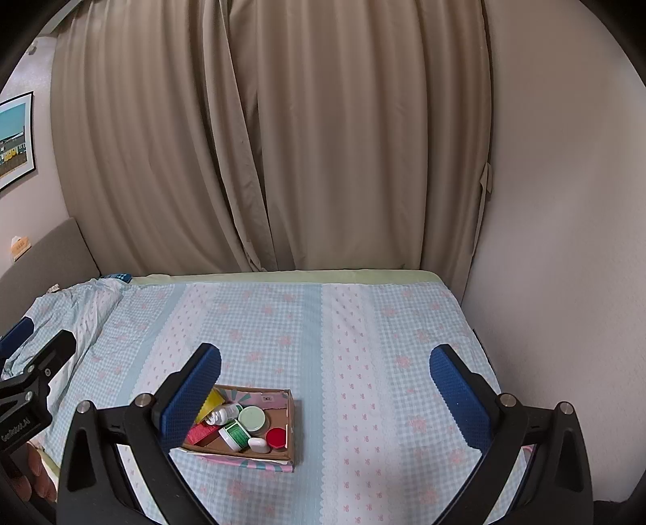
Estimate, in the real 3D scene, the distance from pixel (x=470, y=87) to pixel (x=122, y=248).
169.7 centimeters
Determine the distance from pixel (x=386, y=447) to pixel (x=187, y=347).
65.0 centimeters
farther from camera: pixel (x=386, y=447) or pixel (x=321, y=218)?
pixel (x=321, y=218)
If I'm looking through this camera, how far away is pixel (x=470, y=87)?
53.0 centimeters
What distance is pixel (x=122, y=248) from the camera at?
100.5 centimeters
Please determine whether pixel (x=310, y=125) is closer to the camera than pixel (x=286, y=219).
yes
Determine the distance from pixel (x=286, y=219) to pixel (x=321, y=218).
14.1 centimeters
